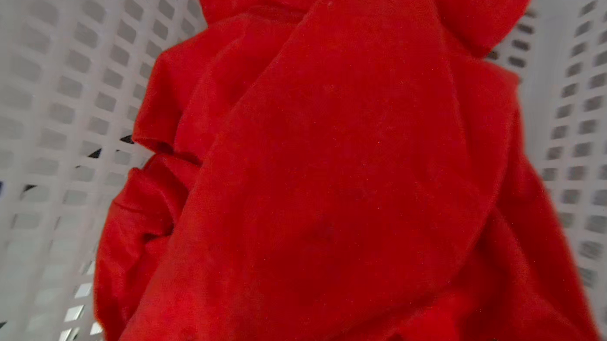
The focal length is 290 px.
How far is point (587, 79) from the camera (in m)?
0.138
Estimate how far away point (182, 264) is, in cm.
11.7
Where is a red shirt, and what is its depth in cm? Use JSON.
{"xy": [338, 193], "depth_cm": 11.4}
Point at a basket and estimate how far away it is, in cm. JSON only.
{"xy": [0, 126], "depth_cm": 10.4}
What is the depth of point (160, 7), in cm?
14.8
